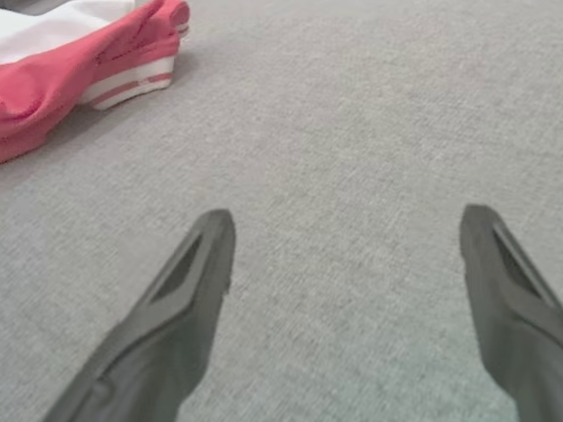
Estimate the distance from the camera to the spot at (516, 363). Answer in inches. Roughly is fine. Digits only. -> 3
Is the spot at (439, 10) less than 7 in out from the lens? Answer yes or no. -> no
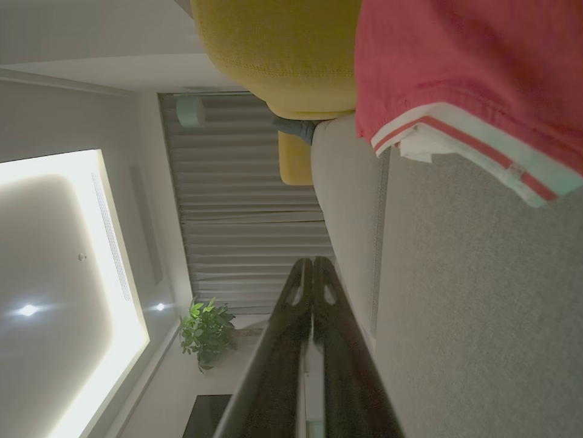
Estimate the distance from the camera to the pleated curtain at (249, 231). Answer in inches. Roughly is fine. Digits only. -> 158
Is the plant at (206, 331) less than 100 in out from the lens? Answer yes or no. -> no
